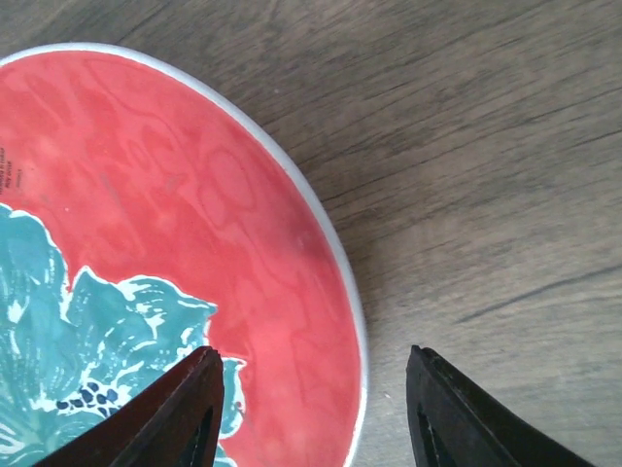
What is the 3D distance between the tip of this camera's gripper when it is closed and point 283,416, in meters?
0.055

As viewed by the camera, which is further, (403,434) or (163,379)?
(403,434)

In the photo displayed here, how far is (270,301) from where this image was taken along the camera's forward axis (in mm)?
134

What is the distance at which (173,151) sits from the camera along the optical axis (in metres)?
0.129

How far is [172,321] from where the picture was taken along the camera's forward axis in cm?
15.2

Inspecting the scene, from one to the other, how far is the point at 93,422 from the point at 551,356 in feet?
0.644

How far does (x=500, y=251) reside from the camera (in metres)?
0.131

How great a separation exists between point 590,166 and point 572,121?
0.015 m

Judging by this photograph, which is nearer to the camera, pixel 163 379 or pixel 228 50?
pixel 163 379

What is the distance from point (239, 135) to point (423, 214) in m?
0.070

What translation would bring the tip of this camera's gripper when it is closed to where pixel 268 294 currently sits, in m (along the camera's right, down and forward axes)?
(-0.016, -0.013, 0.039)

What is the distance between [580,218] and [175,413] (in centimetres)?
13.0

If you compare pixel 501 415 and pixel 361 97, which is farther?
pixel 361 97

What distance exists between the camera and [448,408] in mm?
72

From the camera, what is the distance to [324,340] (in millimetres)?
121

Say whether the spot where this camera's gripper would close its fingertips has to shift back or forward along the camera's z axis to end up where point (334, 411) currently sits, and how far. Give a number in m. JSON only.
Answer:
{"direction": "forward", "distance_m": 0.027}

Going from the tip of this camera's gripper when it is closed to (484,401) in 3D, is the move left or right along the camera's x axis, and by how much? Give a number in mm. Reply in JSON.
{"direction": "right", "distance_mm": 29}

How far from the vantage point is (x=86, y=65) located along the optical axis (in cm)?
12.5

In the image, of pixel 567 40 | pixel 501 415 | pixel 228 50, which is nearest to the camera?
pixel 501 415

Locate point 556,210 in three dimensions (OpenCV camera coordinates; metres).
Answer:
(0.081, -0.007, 0.124)

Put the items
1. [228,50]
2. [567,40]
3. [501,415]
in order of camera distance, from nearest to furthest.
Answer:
1. [501,415]
2. [567,40]
3. [228,50]

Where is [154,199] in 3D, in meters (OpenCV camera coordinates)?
(-0.059, -0.013, 0.143)

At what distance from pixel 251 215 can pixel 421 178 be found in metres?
0.061

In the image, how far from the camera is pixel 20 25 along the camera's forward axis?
177mm

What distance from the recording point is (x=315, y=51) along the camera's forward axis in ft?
0.455

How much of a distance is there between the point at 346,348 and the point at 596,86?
0.111 meters

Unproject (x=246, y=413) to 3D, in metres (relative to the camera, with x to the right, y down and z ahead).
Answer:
(-0.024, 0.070, 0.147)
